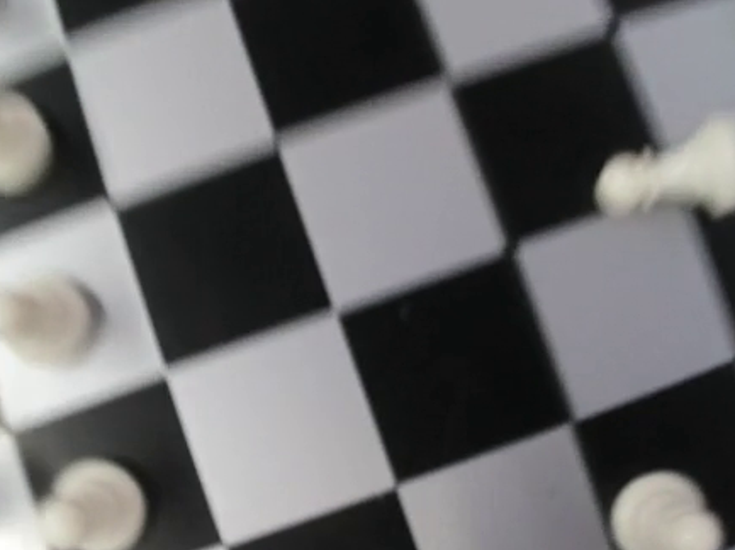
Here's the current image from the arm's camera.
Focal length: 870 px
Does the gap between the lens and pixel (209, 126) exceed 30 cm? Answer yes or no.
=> No.
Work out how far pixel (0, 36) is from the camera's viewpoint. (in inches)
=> Pixel (0, 36) sits about 6.1 in away.
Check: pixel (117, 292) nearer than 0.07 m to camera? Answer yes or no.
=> No.
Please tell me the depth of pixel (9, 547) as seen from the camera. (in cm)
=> Somewhere near 14.6 cm.
